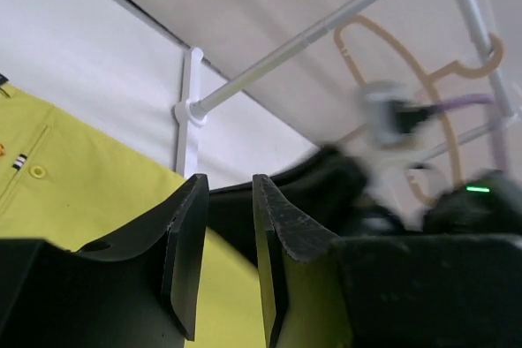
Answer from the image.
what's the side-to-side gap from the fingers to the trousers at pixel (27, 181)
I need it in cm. 20.6 cm left
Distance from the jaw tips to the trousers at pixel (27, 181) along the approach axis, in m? 0.102 m
